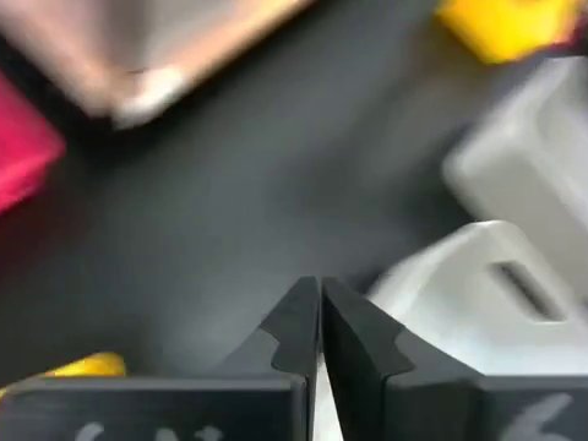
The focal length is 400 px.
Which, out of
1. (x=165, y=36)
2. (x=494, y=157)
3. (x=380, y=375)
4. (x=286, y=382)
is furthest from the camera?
(x=494, y=157)

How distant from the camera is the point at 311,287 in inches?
3.80

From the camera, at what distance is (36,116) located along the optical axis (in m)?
0.238

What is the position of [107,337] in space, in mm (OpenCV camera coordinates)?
(-107, 67, 222)

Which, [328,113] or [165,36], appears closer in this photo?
[165,36]

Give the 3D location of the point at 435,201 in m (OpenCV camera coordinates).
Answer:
(0.123, -0.016, 0.348)

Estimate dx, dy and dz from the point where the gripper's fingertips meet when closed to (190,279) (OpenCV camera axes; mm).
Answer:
(-73, 17, 139)

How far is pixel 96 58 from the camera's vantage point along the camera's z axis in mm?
220

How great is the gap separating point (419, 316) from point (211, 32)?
0.250 meters

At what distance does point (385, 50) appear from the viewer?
1.220ft

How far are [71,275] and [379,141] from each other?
0.252 metres

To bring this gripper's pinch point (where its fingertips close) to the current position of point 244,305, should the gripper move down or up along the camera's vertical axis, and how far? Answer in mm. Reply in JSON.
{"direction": "down", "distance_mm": 35}

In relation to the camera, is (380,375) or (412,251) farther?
(412,251)

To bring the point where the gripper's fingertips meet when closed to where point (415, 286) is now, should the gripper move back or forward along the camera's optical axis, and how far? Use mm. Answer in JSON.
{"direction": "forward", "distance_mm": 132}

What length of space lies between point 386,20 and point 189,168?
252 millimetres

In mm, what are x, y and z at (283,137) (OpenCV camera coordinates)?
(-8, -63, 304)

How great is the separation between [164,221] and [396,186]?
0.622 ft

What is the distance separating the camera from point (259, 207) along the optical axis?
281mm

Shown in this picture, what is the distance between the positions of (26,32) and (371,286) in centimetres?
27.0

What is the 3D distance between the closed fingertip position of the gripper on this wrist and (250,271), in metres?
0.161

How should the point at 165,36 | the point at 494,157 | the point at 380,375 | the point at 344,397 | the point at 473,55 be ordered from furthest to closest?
1. the point at 473,55
2. the point at 494,157
3. the point at 165,36
4. the point at 344,397
5. the point at 380,375

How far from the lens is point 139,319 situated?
0.758ft

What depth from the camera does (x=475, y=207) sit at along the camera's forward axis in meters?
0.365

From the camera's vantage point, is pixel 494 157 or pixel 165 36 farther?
pixel 494 157

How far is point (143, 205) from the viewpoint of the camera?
250 millimetres

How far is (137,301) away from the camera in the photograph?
23.3 cm

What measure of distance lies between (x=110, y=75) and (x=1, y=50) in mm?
84
